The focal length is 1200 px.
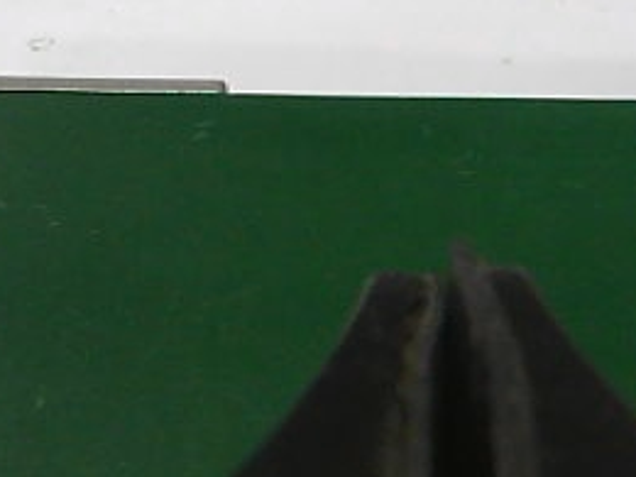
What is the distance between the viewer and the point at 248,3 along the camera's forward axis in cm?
48.0

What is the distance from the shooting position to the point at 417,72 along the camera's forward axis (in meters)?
0.47

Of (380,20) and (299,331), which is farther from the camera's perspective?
(380,20)

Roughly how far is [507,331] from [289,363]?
23.3cm

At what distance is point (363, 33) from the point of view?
18.71 inches

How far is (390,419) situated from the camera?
85mm

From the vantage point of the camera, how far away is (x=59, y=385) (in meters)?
0.32

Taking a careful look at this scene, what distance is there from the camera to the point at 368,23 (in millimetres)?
477

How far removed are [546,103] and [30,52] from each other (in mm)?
203

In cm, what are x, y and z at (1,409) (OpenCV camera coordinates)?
(-7.8, 4.2, 32.1)

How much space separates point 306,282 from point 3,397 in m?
0.08

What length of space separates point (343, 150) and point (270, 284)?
49mm

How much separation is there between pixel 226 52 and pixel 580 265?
0.601 feet

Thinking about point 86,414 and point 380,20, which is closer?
point 86,414

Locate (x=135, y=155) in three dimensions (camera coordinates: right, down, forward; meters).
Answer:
(-0.053, -0.025, 0.360)

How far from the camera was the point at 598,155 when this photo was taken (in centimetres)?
36.6

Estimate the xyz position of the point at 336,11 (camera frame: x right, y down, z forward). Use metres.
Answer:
(0.007, -0.092, 0.480)

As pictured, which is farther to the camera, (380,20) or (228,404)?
(380,20)

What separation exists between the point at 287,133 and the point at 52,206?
0.07m

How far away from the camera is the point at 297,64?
0.47m

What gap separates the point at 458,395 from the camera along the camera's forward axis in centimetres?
10.6
